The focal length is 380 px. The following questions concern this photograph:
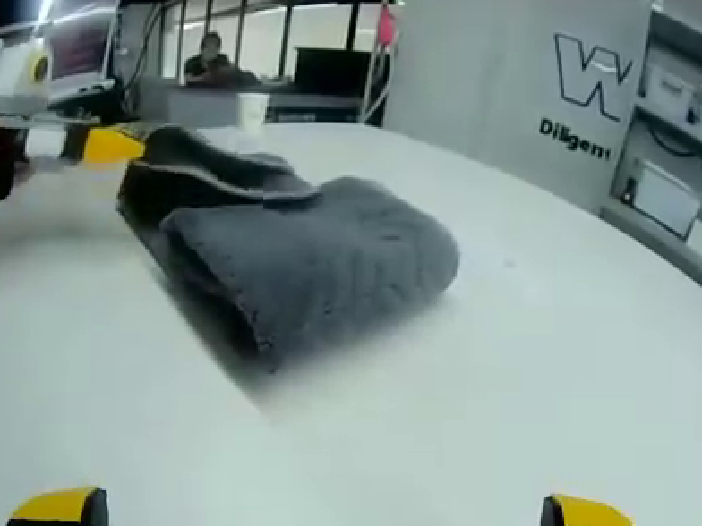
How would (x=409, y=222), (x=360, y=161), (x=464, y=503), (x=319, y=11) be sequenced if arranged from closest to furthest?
1. (x=464, y=503)
2. (x=409, y=222)
3. (x=360, y=161)
4. (x=319, y=11)

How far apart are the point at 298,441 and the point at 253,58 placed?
5.12m

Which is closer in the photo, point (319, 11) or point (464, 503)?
point (464, 503)

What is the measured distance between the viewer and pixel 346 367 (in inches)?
7.99

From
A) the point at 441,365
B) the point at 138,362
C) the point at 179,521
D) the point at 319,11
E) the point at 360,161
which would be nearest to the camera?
the point at 179,521

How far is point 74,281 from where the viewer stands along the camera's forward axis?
0.742 ft

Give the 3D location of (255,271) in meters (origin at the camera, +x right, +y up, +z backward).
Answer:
(-0.048, -0.004, -0.186)

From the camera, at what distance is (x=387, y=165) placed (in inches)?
26.16

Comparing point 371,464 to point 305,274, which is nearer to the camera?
point 371,464

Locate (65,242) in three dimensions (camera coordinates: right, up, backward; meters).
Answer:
(-0.256, 0.030, -0.274)

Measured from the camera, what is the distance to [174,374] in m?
0.17

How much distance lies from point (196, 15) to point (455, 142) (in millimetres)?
4784

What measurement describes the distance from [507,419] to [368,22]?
394.5 centimetres

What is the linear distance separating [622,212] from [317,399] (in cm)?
199.2

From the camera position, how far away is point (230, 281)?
0.18m

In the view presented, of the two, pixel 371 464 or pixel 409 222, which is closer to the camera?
pixel 371 464

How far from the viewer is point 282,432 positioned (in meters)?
0.16

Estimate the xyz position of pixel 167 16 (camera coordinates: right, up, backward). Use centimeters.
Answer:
(-281.5, 427.0, -478.5)

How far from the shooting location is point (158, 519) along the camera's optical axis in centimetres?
10.5

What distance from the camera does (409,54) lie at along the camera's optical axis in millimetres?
2511

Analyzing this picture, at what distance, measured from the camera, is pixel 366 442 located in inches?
6.29

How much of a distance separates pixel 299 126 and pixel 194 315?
826 millimetres

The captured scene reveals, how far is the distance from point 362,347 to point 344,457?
7.8 centimetres
